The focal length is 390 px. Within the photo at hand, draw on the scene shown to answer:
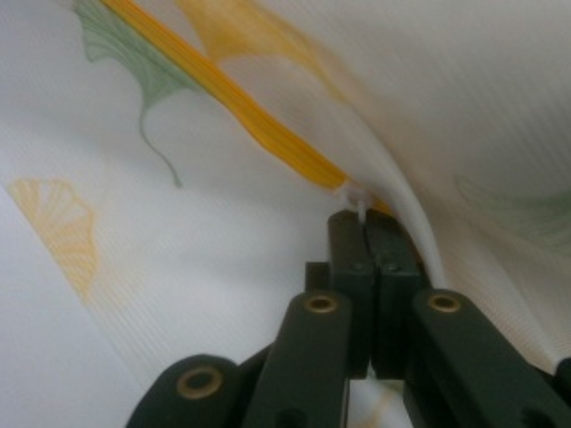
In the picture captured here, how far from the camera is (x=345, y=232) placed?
0.090m

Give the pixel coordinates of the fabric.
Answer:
(496, 107)

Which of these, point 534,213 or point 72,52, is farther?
point 72,52

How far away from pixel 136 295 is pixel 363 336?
0.097 metres

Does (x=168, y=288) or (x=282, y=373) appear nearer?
(x=282, y=373)

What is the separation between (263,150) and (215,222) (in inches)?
1.18

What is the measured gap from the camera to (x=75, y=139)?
15.4 cm

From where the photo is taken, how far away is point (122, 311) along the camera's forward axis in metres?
0.144

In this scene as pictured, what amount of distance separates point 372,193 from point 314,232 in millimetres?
25

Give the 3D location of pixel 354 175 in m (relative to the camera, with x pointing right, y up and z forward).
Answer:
(0.020, 0.011, 0.110)

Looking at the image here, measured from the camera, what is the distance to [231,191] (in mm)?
132

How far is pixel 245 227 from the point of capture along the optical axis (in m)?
0.131

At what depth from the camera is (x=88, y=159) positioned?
6.05 inches

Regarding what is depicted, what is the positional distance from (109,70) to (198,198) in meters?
0.055

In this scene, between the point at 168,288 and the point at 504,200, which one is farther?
the point at 168,288

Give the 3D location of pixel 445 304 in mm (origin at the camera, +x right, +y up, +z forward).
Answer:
(29, -16, 67)

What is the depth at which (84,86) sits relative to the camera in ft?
0.484

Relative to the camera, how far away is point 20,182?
0.163m
